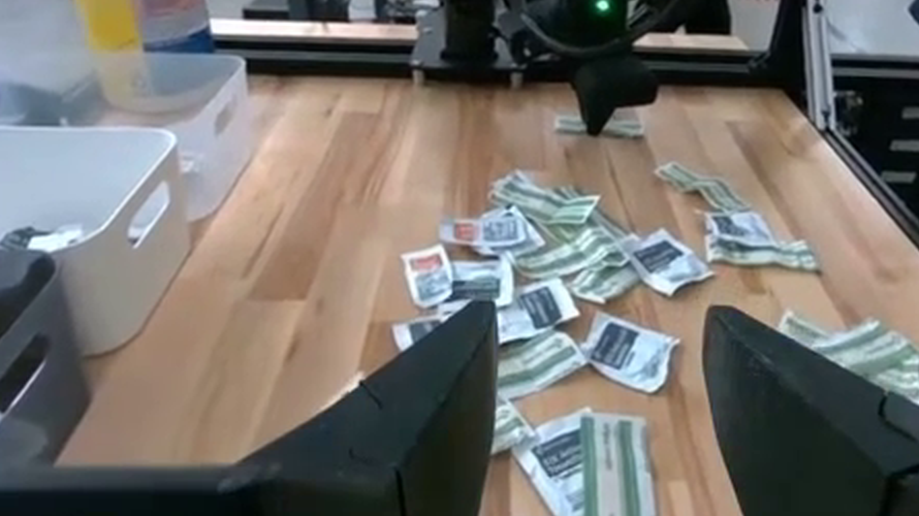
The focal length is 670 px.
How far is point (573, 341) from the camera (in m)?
0.411
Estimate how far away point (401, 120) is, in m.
0.654
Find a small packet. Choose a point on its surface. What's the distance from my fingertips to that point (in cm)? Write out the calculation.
Where the fingertips would meet: pixel (613, 345), depth ~ 11.0 cm
Small packet: pixel (626, 349), depth ~ 40.4 cm
Forward = object depth - fingertip depth = 40.4 - 11.0 = 29.4 cm
Right of the fingertips ~ 3.6 cm
Down from the fingertips ~ 5.4 cm
Distance = sqrt(forward**2 + right**2 + down**2) = sqrt(29.4**2 + 3.6**2 + 5.4**2) = 30.1 cm
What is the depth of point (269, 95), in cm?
68.3
